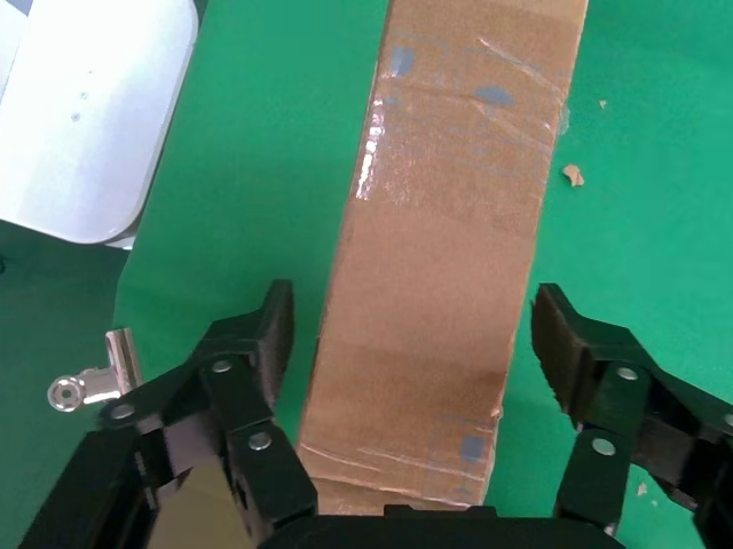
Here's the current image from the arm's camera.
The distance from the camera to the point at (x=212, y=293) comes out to 38.4 cm.
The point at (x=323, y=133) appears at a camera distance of 38.5 cm.
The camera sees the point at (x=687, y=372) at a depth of 35.0 cm.
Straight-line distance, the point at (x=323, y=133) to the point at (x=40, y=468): 111.7 cm.
